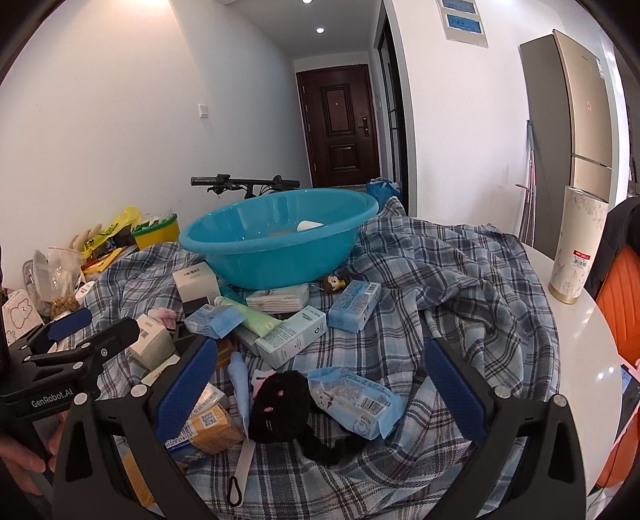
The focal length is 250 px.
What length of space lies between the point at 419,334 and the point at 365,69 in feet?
14.313

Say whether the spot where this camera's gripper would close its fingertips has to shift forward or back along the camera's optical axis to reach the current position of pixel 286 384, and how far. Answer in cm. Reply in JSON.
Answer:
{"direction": "forward", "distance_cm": 5.3}

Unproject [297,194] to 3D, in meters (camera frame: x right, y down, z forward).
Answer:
(-0.049, -0.167, 0.550)

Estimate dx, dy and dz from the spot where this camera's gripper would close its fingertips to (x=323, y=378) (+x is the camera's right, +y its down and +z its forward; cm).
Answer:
(0.2, 5.5, 5.9)

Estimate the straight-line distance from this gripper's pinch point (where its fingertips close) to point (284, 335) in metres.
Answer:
0.126

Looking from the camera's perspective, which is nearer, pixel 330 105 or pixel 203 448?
pixel 203 448

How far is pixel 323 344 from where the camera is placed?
267 millimetres

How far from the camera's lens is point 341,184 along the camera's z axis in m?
4.149

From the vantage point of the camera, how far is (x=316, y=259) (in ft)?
1.075

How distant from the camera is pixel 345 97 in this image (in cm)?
332.9

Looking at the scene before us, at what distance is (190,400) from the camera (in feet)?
0.241

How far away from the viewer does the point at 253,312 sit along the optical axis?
271 millimetres

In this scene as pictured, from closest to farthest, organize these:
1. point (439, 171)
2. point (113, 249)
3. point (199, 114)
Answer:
point (113, 249) → point (199, 114) → point (439, 171)

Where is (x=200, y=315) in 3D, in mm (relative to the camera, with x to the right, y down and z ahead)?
(-142, 57, 269)

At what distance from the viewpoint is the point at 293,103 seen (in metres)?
3.067

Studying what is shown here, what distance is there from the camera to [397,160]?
2.627 metres

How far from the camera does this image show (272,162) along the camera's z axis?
2375mm

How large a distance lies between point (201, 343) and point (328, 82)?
4.410 meters

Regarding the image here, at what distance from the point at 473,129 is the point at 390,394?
1728 mm

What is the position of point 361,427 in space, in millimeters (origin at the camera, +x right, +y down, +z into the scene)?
(31, 115, 149)

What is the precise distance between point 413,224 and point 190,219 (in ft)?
3.707

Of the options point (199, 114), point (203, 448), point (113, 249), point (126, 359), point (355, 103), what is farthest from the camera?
point (355, 103)

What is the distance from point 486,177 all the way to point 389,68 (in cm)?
171.4

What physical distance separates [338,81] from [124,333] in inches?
172.99

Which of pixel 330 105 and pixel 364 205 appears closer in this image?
pixel 364 205

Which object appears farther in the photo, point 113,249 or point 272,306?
point 113,249

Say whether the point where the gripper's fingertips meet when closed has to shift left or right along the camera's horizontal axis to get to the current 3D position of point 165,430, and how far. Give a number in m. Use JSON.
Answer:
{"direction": "left", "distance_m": 0.050}
